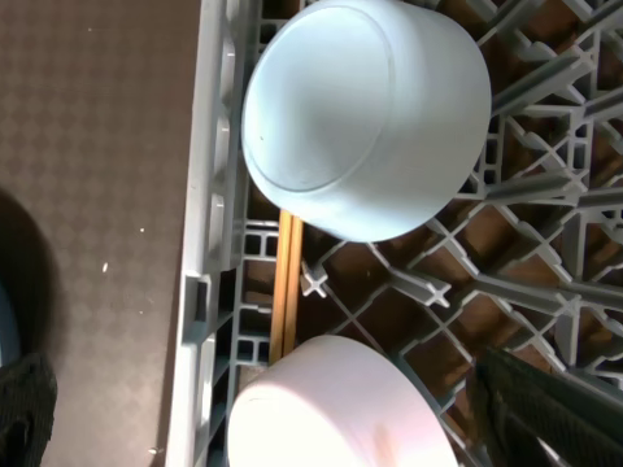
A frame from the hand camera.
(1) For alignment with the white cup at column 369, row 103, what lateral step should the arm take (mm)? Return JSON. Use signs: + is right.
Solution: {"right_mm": 44}
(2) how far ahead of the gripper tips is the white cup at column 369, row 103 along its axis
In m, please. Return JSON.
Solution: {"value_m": 0.098}
